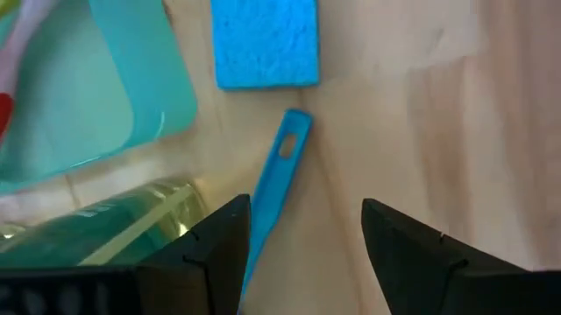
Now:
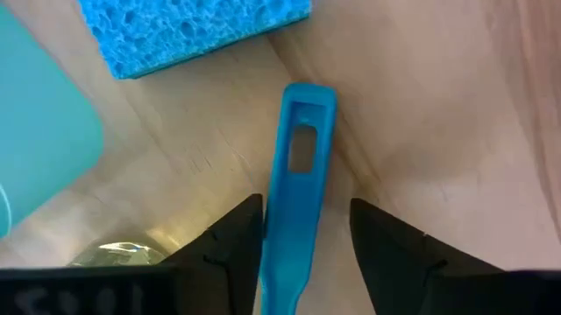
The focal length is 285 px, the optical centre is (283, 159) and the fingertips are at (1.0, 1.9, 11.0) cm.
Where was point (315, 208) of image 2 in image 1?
[287, 180]
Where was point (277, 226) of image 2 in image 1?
[262, 189]
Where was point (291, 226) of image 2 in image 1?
[270, 190]
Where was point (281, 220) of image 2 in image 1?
[266, 186]
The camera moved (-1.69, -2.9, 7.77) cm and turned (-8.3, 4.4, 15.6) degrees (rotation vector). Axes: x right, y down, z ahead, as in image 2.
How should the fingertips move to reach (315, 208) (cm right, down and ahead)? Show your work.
Match in image 1: (287, 180)
Lens distortion: small
Without the rotation = (287, 180) rotated by (8.3, -4.4, -15.6) degrees = (265, 140)
Parallax in y = 140 - 208 = -68 px
Pixels from centre = 140 - 159 = -19 px
Depth = (focal length × move down - pixels from centre × move ahead) / parallax = (285 × (-2.9) - (-19) × 7.77) / (-68) = (-826.5 - (-147.63)) / (-68) = -678.87 / (-68) = 10.0 cm
Right of the camera = (x - centre x) × depth / focal length = (315 - 283) × 10.0 / 285 = 1.1 cm
Down from the camera = (y - centre y) × depth / focal length = (208 - 159) × 10.0 / 285 = 1.7 cm
From the fingertips = (right, down, depth) - fingertips = (1.1, 1.7, 10.0) - (1.0, 1.9, 11.0) = (0.1, -0.2, -1.0) cm
If I closed now, would that point be between the fingertips? yes
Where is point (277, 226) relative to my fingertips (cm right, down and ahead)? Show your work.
Match in image 1: (262, 189)
Lens distortion: small
Without the rotation = (262, 189) rotated by (8.3, -4.4, -15.6) degrees = (244, 156)
Parallax in y = 156 - 226 = -70 px
Pixels from centre = 156 - 159 = -3 px
Depth = (focal length × move down - pixels from centre × move ahead) / parallax = (285 × (-2.9) - (-3) × 7.77) / (-70) = (-826.5 - (-23.31)) / (-70) = -803.19 / (-70) = 11.5 cm
Right of the camera = (x - centre x) × depth / focal length = (277 - 283) × 11.5 / 285 = -0.2 cm
Down from the camera = (y - centre y) × depth / focal length = (226 - 159) × 11.5 / 285 = 2.7 cm
From the fingertips = (right, down, depth) - fingertips = (-0.2, 2.7, 11.5) - (1.0, 1.9, 11.0) = (-1.2, 0.8, 0.5) cm
If I closed now, would that point be between the fingertips? yes
